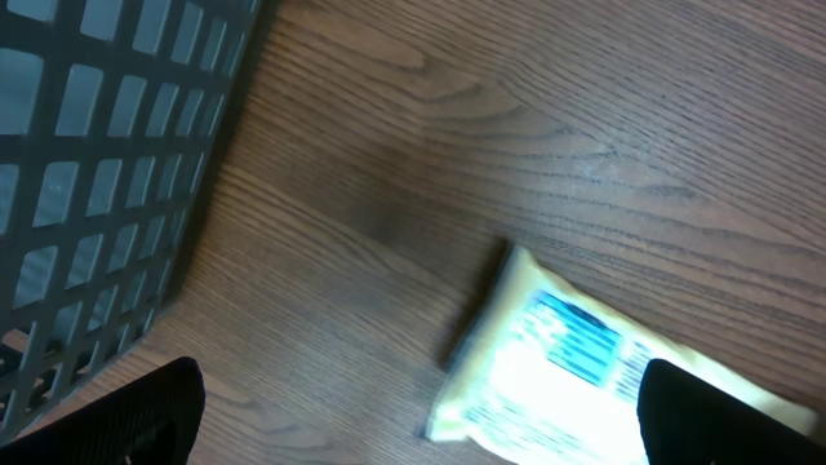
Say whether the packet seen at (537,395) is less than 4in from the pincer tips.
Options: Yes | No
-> No
